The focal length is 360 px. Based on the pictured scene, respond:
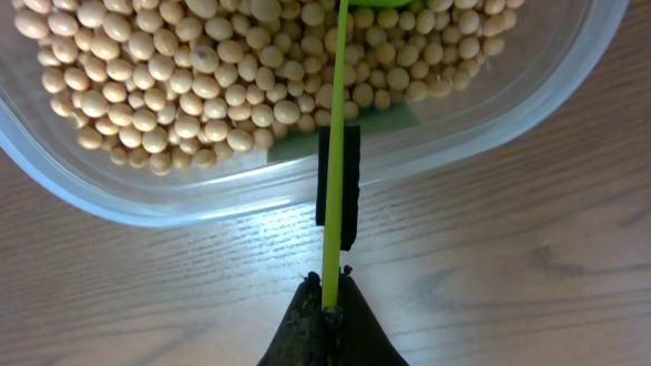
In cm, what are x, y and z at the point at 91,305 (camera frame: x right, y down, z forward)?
(-14.7, 7.7, 22.2)

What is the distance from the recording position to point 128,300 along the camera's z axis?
0.22 m

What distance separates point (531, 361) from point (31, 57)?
1.136ft

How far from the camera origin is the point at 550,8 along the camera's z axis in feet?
0.31

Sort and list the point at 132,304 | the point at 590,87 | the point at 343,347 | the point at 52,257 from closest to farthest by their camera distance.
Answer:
the point at 343,347 < the point at 590,87 < the point at 52,257 < the point at 132,304

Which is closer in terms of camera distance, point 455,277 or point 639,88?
point 639,88

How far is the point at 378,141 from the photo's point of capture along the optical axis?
0.11 m

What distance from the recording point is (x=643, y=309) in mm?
255

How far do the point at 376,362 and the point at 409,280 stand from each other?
17.7cm

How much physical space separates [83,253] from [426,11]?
214mm

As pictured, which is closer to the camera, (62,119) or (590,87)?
(62,119)

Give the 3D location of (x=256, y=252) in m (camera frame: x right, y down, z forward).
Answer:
(-0.040, 0.040, 0.209)

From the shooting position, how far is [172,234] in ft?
0.65

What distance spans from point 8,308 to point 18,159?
19.3 centimetres

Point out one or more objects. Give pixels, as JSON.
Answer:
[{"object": "green scoop", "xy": [333, 126]}]

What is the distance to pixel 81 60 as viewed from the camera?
0.321ft

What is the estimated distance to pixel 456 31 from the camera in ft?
0.36

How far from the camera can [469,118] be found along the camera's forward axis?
0.338 ft
